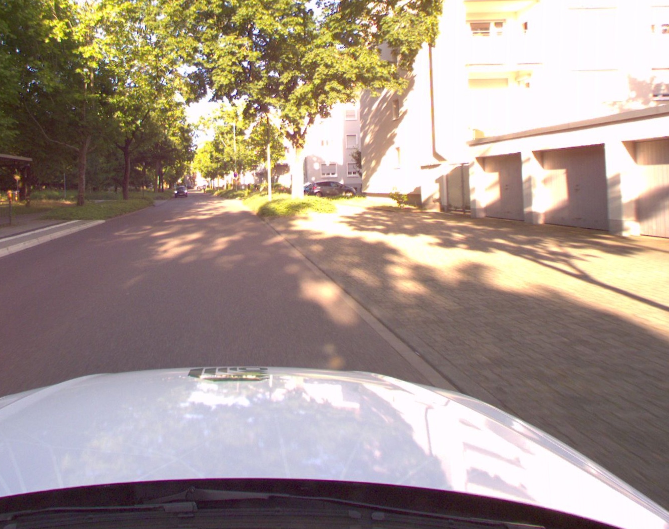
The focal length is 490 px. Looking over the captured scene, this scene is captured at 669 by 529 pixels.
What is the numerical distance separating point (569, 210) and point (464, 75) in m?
10.6

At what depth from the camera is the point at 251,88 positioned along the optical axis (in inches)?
811

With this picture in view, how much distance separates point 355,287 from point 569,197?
8388mm

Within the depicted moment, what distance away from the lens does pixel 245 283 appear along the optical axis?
7252mm

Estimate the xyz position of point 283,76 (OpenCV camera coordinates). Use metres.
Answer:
(-1.99, -7.17, 18.17)

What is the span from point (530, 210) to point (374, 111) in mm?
18825

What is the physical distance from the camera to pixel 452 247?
10.4 m

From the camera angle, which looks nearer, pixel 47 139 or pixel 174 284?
pixel 174 284

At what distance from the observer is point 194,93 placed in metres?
24.8

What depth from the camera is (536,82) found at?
23069mm

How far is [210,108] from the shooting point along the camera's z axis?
2500 inches

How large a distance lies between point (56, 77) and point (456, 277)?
17.5m

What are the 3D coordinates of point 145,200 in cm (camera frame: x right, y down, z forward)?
(-1380, -436, 3337)

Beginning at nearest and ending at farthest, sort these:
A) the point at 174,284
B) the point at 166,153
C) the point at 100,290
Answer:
the point at 100,290 → the point at 174,284 → the point at 166,153

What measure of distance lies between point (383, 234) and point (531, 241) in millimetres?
3246

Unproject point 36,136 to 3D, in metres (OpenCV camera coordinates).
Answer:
(-16.45, -6.78, 23.50)

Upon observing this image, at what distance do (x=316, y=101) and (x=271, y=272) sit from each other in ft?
45.3

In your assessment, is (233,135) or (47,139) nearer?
(47,139)

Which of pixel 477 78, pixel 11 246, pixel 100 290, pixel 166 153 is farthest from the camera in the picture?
pixel 166 153

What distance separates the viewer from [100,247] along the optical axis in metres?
11.1

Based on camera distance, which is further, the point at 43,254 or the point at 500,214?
the point at 500,214

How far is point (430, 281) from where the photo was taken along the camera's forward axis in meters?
7.47

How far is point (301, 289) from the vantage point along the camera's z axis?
7073 millimetres
